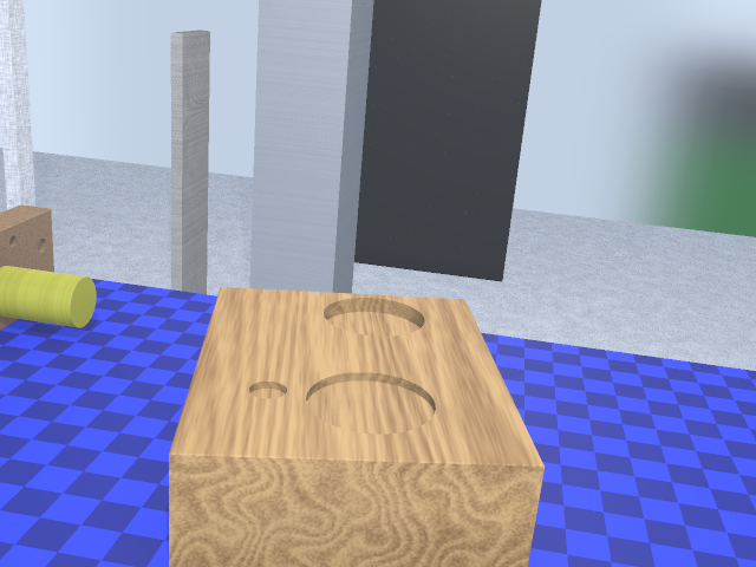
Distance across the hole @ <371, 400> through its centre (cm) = 5.2
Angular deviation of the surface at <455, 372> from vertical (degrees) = 90
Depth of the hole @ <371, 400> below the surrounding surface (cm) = 0.4
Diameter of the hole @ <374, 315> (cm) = 5.2
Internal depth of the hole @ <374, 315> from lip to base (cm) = 0.8
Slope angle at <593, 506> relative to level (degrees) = 0
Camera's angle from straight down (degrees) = 71
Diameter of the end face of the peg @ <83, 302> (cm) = 3.0
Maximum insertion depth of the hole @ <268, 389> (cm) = 0.3
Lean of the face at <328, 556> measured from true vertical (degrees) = 0
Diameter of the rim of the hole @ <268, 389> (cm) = 1.5
